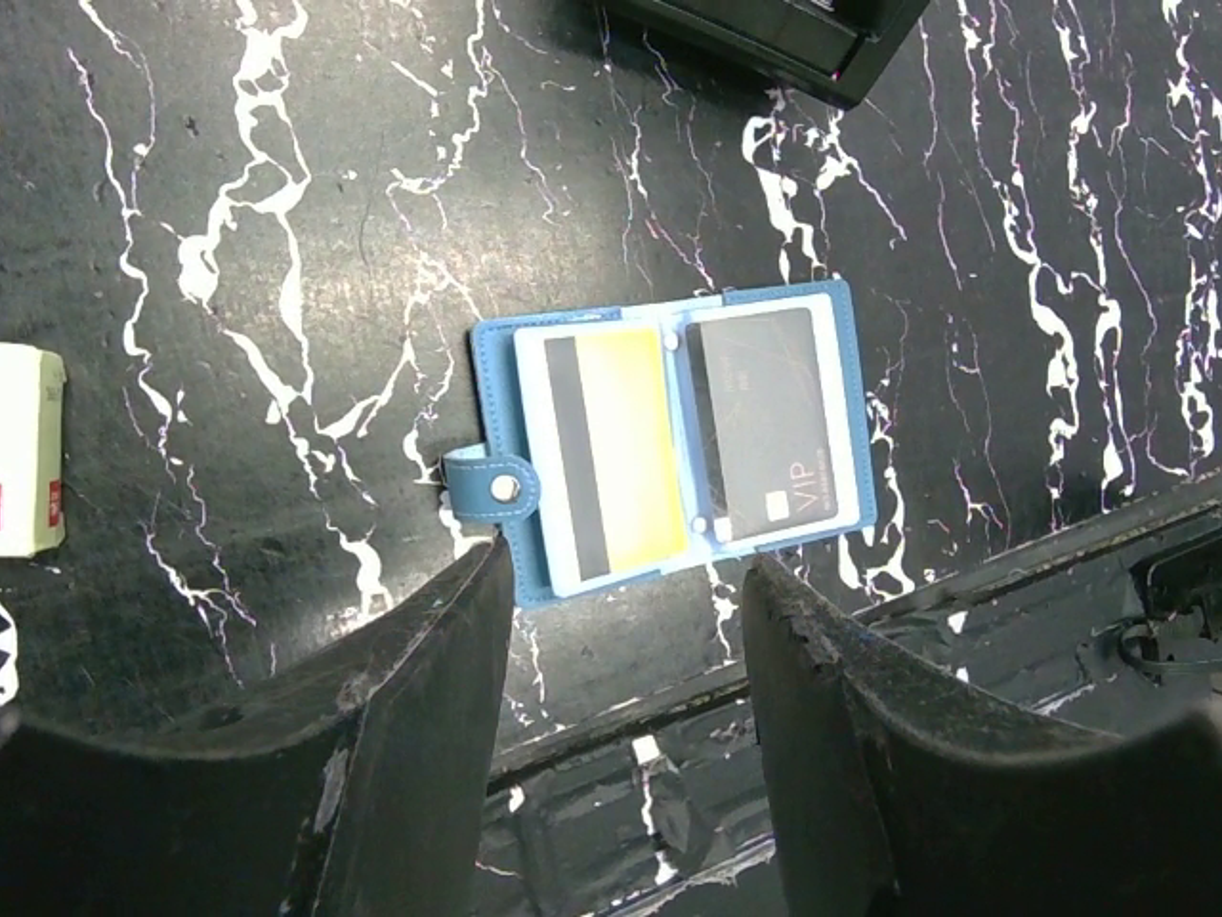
What's the biggest dimension of the black card? Roughly 8.5cm.
I want the one farther from the camera, the blue card holder or the black card. The black card.
